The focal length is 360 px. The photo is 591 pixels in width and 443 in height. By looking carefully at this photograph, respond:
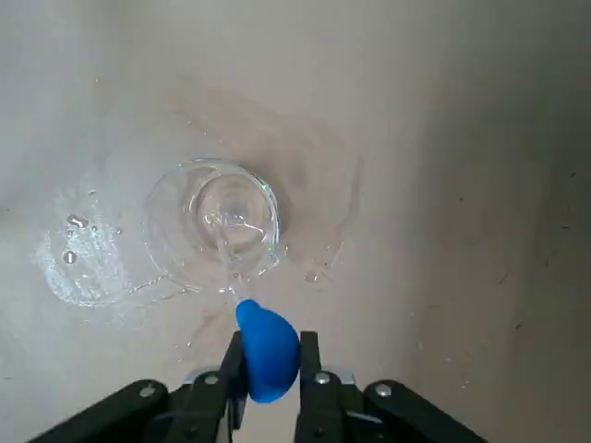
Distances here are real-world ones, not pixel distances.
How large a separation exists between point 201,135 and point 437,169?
24.0 centimetres

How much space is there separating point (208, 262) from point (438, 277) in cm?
24.1

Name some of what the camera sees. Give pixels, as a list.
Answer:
- short beaker (214, 226)

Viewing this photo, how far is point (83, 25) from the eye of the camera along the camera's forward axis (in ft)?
1.102

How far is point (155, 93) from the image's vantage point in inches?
13.58

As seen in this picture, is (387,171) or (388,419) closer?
(388,419)

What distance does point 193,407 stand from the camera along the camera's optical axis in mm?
91

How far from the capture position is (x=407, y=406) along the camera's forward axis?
0.094m

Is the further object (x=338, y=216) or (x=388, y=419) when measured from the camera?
(x=338, y=216)

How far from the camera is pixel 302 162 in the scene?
0.358 meters

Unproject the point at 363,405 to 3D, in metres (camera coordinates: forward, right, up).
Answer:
(0.102, 0.019, -0.053)

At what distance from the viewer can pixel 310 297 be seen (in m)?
0.373

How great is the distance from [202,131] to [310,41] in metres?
0.137

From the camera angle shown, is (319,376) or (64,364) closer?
(319,376)

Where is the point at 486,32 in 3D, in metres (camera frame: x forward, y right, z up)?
(0.353, 0.189, 0.190)

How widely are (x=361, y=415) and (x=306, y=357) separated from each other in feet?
0.097

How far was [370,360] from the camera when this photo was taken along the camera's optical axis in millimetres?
383

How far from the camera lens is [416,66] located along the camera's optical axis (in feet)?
1.160
